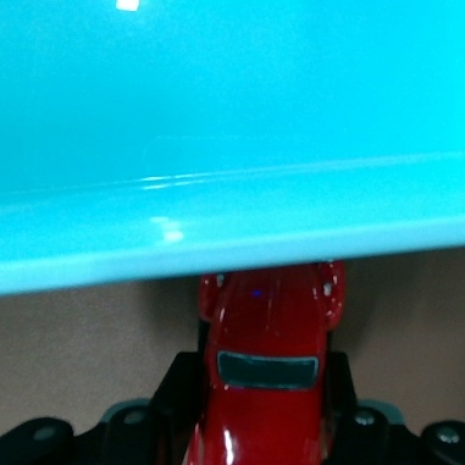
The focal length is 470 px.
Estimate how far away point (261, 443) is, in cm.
13.3
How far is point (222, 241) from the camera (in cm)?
10.4
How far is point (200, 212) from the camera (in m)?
0.142
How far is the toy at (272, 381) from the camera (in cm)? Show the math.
Physical span ≈ 3.4 cm
Opposite edges: (207, 376), (324, 385)
Span in pixels = √((324 - 207)² + (385 - 376)²) = 117 px
Depth = focal length · physical span / span in pixels = 470 · 3.4 / 117 = 13.7 cm
